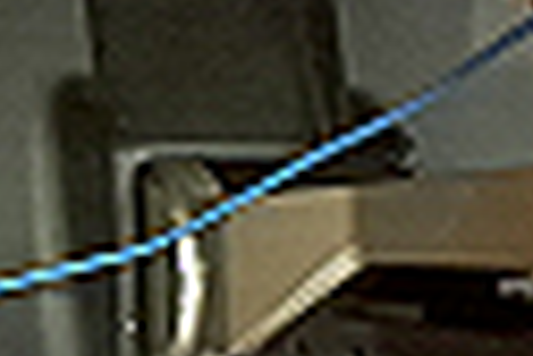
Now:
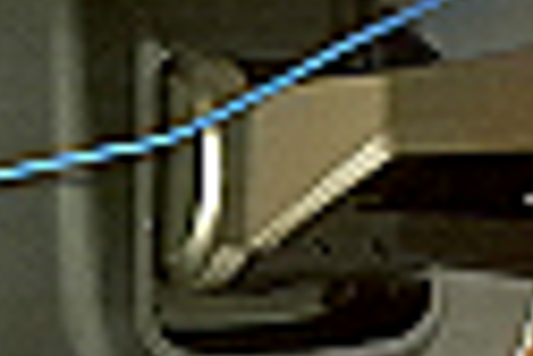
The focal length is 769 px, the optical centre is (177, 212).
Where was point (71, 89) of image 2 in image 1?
[49, 197]
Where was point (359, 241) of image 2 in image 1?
[336, 348]
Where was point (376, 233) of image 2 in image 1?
[351, 342]
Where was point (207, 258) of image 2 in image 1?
out of view
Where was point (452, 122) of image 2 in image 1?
[414, 238]
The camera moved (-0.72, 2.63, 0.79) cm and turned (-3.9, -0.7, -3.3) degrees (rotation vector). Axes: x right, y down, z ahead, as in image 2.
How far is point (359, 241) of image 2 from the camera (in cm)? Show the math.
Same point in image 1: (336, 348)
Lens distortion: small
With the camera's turn undone = (336, 348) rotated by (3.9, 0.7, 3.3) degrees = (338, 304)
Parallax in y = 304 − 241 = 63 px
Pixels from centre = 304 − 212 = 92 px
Depth = (focal length × move down − pixels from centre × move ahead) ÷ parallax = (769 × 2.63 − 92 × 0.79) ÷ 63 = (2022.47 − 72.68) ÷ 63 = 1949.79 ÷ 63 = 30.9 cm
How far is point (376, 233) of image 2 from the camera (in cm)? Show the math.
Same point in image 1: (351, 342)
Lens distortion: small
With the camera's turn undone = (351, 342) rotated by (3.9, 0.7, 3.3) degrees = (353, 299)
Parallax in y = 299 − 233 = 66 px
Pixels from centre = 299 − 212 = 87 px
Depth = (focal length × move down − pixels from centre × move ahead) ÷ parallax = (769 × 2.63 − 87 × 0.79) ÷ 66 = (2022.47 − 68.73) ÷ 66 = 1953.74 ÷ 66 = 29.6 cm
